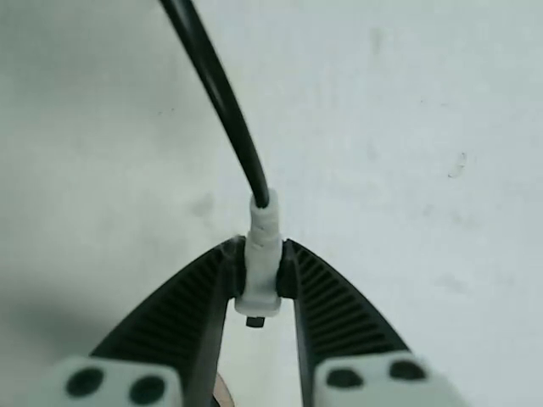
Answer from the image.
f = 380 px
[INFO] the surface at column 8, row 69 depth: 171 millimetres
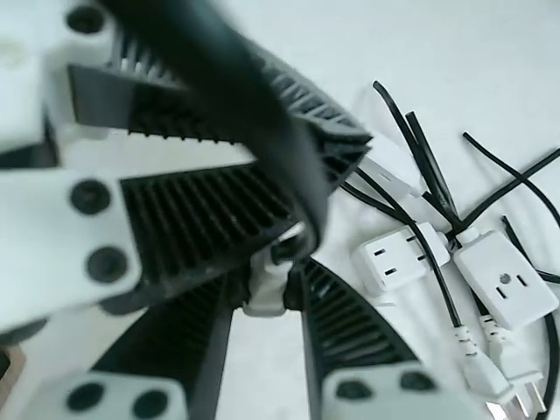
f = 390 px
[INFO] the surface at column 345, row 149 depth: 95 millimetres
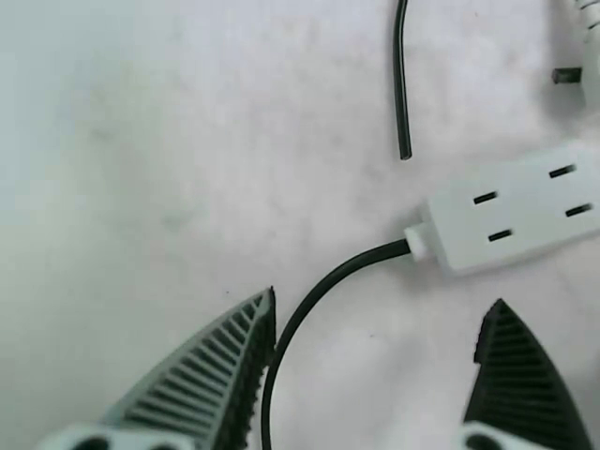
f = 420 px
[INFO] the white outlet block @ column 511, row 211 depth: 128 millimetres
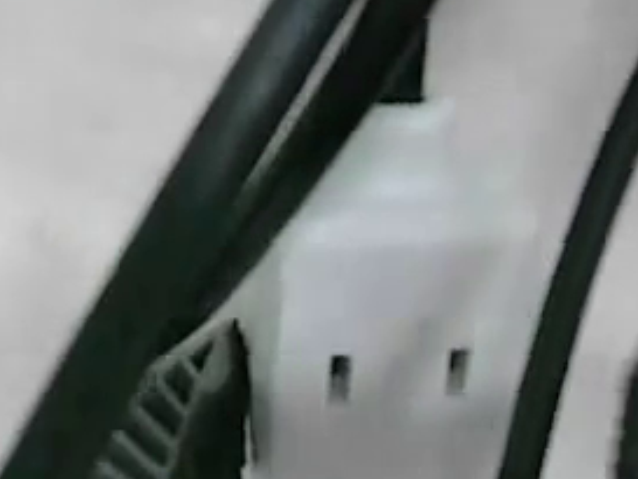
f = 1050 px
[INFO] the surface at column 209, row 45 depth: 116 millimetres
